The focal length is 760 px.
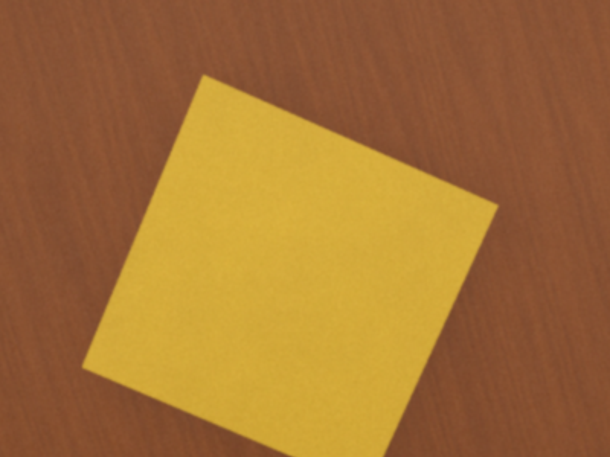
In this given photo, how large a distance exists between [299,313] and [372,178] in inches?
1.71

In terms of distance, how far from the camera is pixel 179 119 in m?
0.224

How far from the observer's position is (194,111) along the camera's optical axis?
0.707ft

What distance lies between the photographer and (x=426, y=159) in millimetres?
223

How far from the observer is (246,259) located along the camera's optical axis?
8.55 inches

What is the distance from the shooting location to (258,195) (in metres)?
0.216

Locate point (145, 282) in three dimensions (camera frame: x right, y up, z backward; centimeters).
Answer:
(-4.5, -1.5, -21.8)

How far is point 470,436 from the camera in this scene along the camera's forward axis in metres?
0.227

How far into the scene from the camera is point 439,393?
226 millimetres

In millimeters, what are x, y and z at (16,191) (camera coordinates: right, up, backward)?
(-85, 11, -226)

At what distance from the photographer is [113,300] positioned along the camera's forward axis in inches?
8.59

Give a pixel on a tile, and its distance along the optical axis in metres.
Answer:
(287, 282), 0.217 metres
